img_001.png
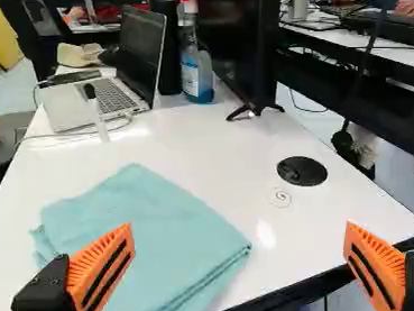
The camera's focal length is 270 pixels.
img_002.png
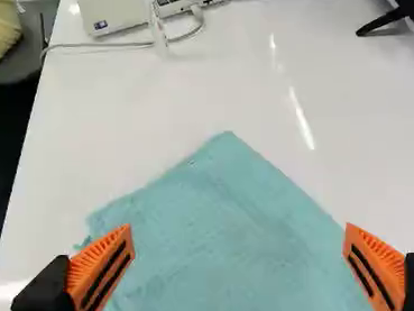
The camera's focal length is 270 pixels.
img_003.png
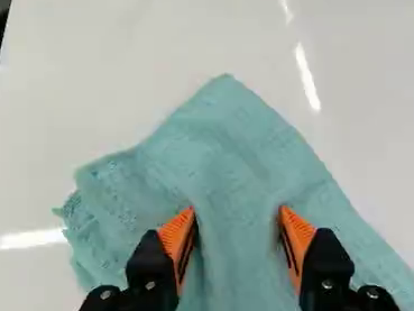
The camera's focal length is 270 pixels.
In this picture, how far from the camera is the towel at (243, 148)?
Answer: 0.215 m
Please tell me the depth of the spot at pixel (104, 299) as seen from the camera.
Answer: 0.120 m
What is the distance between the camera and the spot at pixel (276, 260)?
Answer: 0.181 m
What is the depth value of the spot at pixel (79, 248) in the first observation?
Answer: 0.346 m
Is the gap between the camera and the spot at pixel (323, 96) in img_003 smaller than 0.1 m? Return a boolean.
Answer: false
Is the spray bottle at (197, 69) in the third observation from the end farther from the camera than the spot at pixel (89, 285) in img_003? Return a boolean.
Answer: true
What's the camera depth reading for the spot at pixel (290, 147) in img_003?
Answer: 0.214 m
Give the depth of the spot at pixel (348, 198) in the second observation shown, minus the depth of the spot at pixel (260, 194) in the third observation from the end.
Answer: -0.180 m
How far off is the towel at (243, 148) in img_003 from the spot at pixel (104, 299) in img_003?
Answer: 0.138 m
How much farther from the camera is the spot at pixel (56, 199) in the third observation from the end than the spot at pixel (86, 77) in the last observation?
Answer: 0.168 m
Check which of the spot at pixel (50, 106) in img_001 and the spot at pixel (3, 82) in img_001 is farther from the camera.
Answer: the spot at pixel (3, 82) in img_001
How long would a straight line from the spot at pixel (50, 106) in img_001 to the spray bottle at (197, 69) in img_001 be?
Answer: 0.389 m
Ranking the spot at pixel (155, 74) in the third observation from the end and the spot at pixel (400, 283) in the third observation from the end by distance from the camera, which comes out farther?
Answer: the spot at pixel (155, 74) in the third observation from the end
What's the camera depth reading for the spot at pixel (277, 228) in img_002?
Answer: 0.230 m
